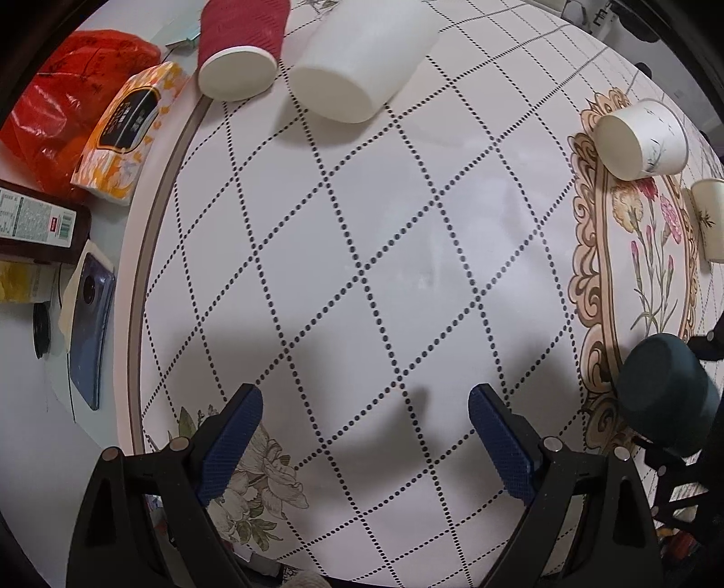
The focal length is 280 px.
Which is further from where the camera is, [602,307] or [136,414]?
[136,414]

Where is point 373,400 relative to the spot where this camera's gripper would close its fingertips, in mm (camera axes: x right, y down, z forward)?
(5, 18, 22)

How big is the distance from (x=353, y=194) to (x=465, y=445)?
0.544 feet

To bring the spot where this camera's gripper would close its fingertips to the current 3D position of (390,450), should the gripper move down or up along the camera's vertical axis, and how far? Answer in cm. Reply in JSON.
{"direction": "down", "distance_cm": 5.1}

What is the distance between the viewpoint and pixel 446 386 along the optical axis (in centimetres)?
14.9

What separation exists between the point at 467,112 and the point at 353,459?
9.56 inches

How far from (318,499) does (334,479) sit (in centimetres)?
2.3

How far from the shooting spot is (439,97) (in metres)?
0.151

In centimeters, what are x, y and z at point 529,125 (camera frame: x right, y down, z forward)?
(12.1, -13.4, 14.4)

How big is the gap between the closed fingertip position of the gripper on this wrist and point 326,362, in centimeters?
3.3

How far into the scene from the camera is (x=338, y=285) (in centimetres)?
15.6

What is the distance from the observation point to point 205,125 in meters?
0.168

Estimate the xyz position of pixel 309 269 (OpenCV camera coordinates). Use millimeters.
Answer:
(-32, -22, 157)

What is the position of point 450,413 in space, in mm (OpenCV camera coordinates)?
(50, 62, 148)

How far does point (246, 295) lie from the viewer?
6.33 inches

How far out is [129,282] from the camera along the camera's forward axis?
0.172m

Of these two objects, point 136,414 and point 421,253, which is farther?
point 136,414

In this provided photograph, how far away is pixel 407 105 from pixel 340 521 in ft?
0.962

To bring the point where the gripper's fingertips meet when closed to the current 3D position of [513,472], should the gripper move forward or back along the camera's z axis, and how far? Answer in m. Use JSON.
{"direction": "back", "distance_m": 0.065}

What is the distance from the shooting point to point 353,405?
154 millimetres

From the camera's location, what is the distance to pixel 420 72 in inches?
5.99

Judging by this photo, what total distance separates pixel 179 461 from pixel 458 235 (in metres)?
0.165

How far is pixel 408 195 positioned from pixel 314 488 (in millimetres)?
195

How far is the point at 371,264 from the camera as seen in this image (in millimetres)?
154
